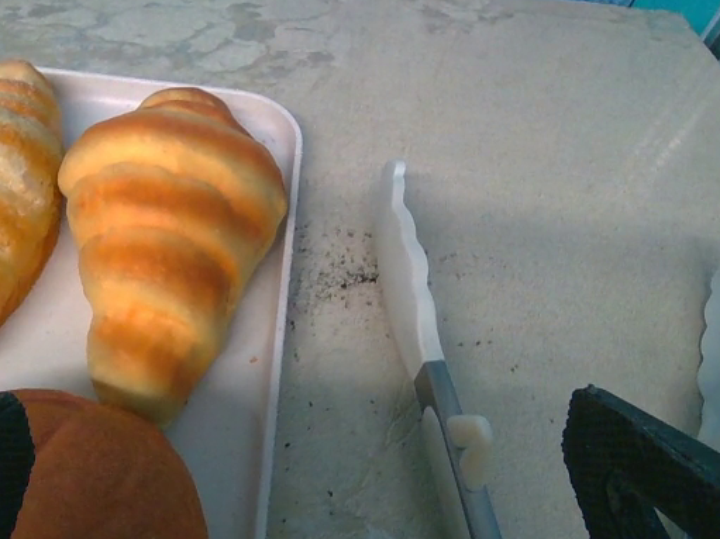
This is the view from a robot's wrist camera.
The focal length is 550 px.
Q1. What about the croissant at (176, 196), within 21 cm of the jaw tips? Format: JSON
A1. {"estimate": true}

Q2. What about the round bun at (110, 505), within 10 cm of the jaw tips? Format: JSON
A2. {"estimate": true}

Q3. What about the tray at (223, 435), within 7 cm of the jaw tips? Format: JSON
A3. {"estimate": false}

